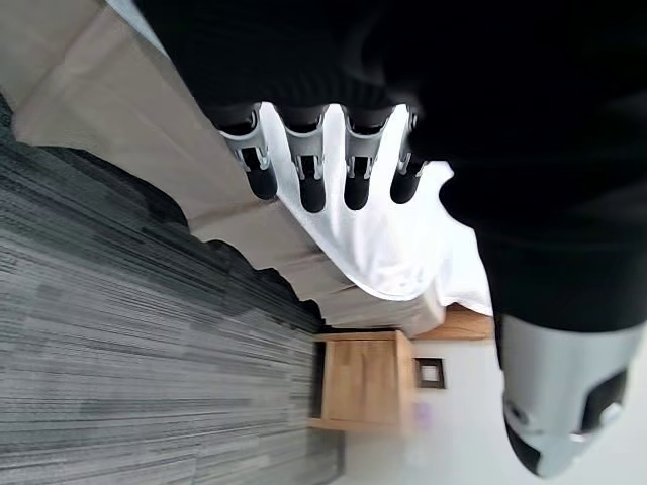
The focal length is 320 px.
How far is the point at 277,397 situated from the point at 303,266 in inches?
23.19

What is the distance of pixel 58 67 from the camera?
31.4cm

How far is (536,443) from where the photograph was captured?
119mm

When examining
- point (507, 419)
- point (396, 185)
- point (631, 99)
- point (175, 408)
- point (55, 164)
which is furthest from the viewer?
point (175, 408)

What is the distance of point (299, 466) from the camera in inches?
45.07

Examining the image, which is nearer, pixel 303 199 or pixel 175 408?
pixel 303 199

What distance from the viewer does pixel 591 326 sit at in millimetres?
81

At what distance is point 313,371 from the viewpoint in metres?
1.308

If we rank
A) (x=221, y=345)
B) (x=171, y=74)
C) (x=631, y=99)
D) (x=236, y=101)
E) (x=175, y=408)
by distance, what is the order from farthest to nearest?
(x=221, y=345)
(x=175, y=408)
(x=171, y=74)
(x=236, y=101)
(x=631, y=99)

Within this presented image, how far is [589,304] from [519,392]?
0.156 feet

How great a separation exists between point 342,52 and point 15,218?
685 millimetres

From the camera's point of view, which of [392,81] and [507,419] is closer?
[392,81]

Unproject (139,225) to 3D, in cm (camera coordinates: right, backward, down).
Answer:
(-42.4, -70.0, -7.8)

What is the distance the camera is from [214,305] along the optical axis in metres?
0.877

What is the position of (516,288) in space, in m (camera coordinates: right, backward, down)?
(0.049, -0.084, 0.007)

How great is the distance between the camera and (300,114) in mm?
112

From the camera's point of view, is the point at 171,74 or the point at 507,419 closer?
the point at 507,419

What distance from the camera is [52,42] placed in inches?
11.86

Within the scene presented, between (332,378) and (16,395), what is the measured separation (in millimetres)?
930

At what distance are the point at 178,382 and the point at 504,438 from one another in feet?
3.911

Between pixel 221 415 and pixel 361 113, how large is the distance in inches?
36.88

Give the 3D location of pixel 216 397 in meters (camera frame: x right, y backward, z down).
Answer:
(-0.306, -0.850, 0.367)

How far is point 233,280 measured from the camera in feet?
3.110
